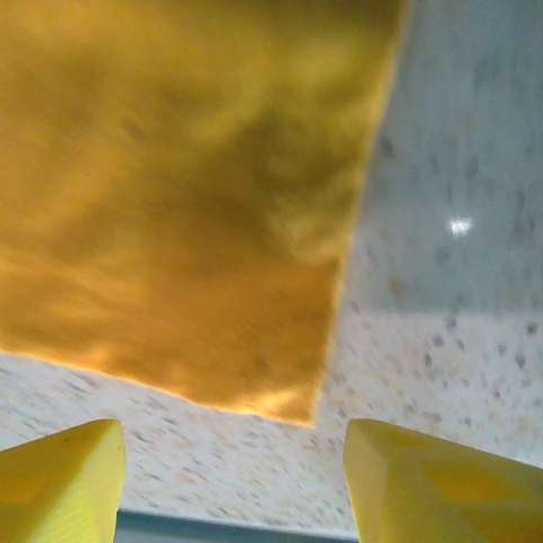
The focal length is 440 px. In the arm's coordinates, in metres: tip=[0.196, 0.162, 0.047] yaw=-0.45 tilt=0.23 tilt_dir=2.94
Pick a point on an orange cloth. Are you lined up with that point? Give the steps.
Orange cloth: at (113, 186)
Going straight down, the gripper lands at: (259, 340)
Offset right in the picture: about -0.036 m
Offset up in the picture: about 0.043 m
Picture right, in the arm's axes = (cos(yaw), sin(yaw)) = (cos(-0.45), sin(-0.45)) = (0.900, -0.435)
Picture up, in the arm's axes = (-sin(yaw), cos(yaw)) = (0.435, 0.900)
Move = offset right * picture right + offset up * picture up = -0.036 * (0.900, -0.435) + 0.043 * (0.435, 0.900) = (-0.014, 0.054) m
Goal = tip + move = (0.196, 0.162) + (-0.014, 0.054) = (0.182, 0.216) m
Distance to move = sqrt((-0.014)^2 + 0.054^2) = 0.056 m
Lined up (within 0.02 m)? 0.056 >= 0.02, so no
